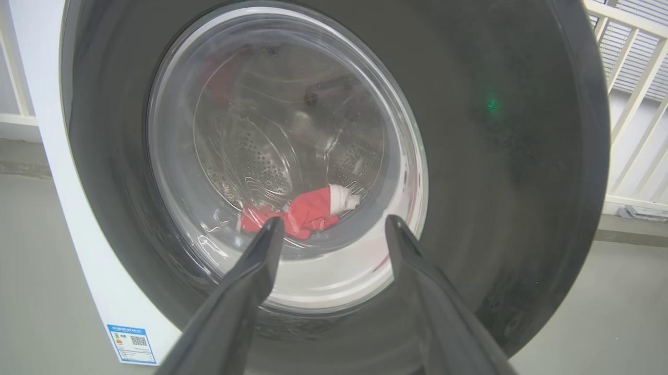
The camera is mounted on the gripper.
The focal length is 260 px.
sensor-to-surface at (198, 242) distance: 36 centimeters
distance to the surface at (620, 211) minus distance to the surface at (197, 273): 115 centimeters
the surface at (210, 45) depth from viewpoint: 28 centimeters
